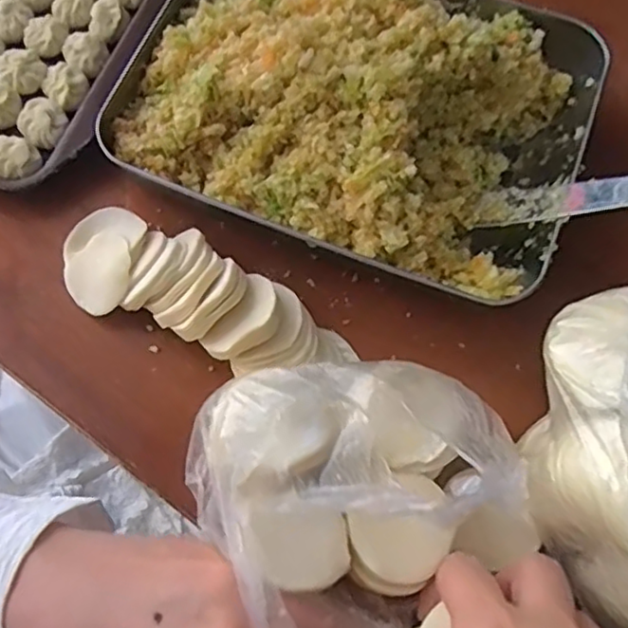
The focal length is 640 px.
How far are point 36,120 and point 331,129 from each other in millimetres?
184

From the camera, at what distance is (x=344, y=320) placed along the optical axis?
369 millimetres

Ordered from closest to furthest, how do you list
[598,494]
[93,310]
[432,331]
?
1. [598,494]
2. [93,310]
3. [432,331]

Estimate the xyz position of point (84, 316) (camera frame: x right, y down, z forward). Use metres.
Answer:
(-0.134, 0.001, 0.352)

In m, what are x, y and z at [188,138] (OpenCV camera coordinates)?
(-0.072, -0.098, 0.352)

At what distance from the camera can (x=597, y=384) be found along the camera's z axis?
0.268 metres

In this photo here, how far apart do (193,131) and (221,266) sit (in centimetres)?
8.0

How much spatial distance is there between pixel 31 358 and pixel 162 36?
20.8 centimetres

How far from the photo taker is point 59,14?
16.13 inches

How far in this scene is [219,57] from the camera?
0.360 m

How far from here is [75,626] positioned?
24.8 centimetres

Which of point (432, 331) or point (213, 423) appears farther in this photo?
point (432, 331)

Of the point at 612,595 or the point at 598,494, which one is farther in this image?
the point at 612,595

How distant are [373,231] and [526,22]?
0.174m

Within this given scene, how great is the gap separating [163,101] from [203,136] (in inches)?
1.39

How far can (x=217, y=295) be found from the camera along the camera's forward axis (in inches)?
12.63

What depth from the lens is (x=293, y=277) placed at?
1.238 ft

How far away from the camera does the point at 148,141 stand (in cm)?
35.1

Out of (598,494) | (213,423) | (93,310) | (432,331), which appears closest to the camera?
(598,494)

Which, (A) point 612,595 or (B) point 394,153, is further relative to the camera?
(B) point 394,153

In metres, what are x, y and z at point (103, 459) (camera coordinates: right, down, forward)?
(-0.202, 0.139, 0.580)

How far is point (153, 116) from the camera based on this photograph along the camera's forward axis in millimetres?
359

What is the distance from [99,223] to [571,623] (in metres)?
0.295
